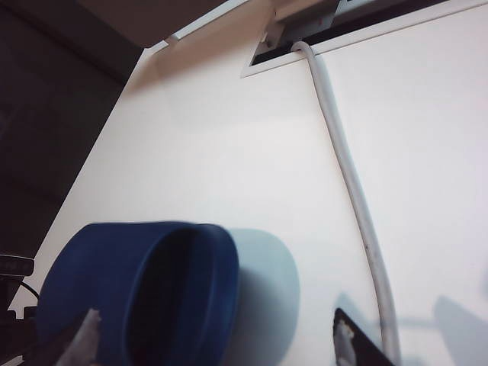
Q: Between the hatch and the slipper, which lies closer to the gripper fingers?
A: slipper
